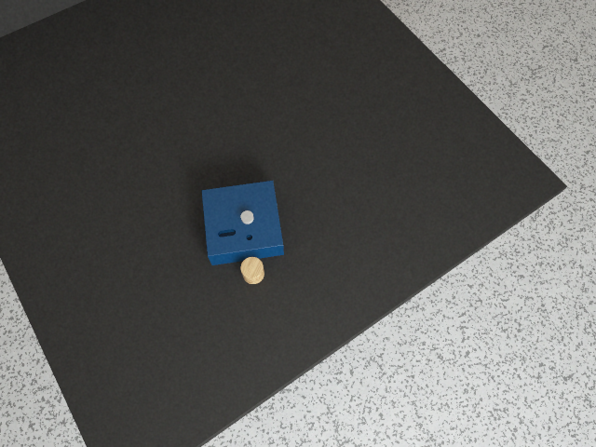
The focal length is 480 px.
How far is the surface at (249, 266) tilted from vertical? 90 degrees
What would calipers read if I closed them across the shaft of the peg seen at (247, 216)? 2.0 centimeters
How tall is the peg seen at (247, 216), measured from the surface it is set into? 0.7 centimeters
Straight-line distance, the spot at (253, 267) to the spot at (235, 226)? 7.1 centimeters
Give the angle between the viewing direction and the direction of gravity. 23 degrees
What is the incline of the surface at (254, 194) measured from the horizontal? 0 degrees
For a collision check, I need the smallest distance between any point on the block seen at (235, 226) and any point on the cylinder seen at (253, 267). 0.7 centimeters
